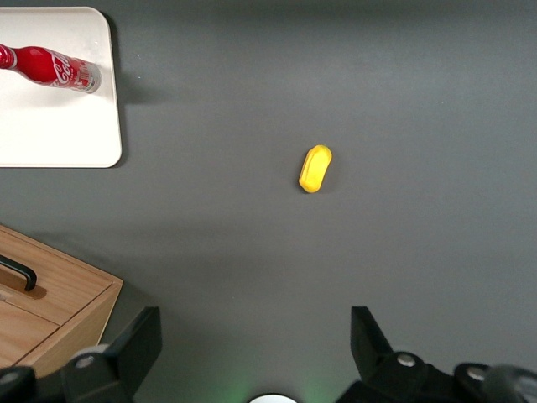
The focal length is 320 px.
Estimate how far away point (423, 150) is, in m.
0.58
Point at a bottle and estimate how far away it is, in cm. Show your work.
Position in the image: (52, 70)
Endpoints: (46, 84), (52, 51)
Apparent size = √((52 - 46)² + (84 - 51)²) = 34 px
Real size ≈ 4.8 cm
Distance from the camera = focal length × real size / apparent size = 320 × 4.8 / 34 = 45.2 cm
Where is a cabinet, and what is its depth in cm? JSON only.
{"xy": [59, 310], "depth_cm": 50.9}
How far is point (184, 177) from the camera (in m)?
0.60
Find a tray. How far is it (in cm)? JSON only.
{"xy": [75, 133], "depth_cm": 58.7}
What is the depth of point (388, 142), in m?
0.57
